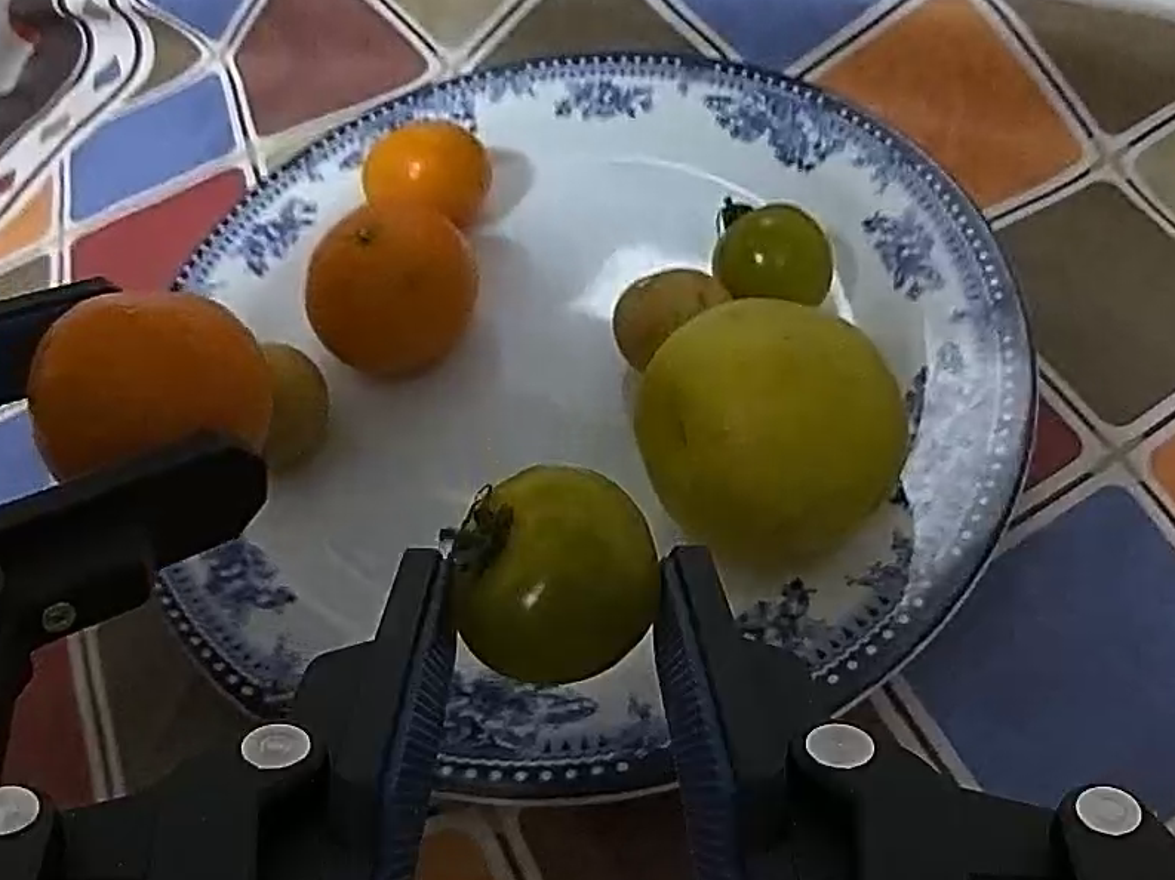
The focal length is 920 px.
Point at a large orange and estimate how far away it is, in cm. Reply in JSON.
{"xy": [150, 384], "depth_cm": 13.0}
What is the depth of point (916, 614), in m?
0.151
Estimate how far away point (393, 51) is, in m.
0.318
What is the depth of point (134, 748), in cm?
16.7
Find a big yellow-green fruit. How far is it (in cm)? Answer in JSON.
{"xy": [772, 428], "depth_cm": 15.1}
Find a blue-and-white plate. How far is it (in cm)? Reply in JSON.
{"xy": [972, 258], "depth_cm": 20.6}
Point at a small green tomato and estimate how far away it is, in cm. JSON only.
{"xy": [775, 251], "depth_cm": 20.4}
